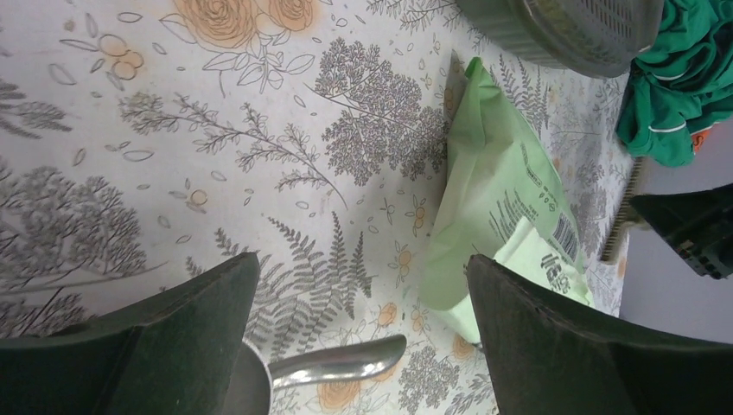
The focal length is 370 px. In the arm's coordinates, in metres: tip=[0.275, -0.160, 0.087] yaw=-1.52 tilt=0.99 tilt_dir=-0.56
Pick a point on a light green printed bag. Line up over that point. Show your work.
Light green printed bag: pixel (505, 186)
Going straight down, the gripper lands at: (271, 232)
Gap right in the picture ~ 0.155 m
Gap up in the picture ~ 0.023 m
Picture right, in the arm's axes = (cos(yaw), sin(yaw)) = (cos(-1.52), sin(-1.52)) = (0.051, -0.999)
Picture up, in the arm's axes = (-sin(yaw), cos(yaw)) = (0.999, 0.051)
Move = gap right * picture right + gap up * picture up = 0.155 * (0.051, -0.999) + 0.023 * (0.999, 0.051) = (0.031, -0.154) m
Goal = tip + move = (0.275, -0.160) + (0.031, -0.154) = (0.306, -0.314) m
Distance to move = sqrt(0.031**2 + (-0.154)**2) = 0.157 m
Lined up already (within 0.02 m)? 0.157 >= 0.02, so no
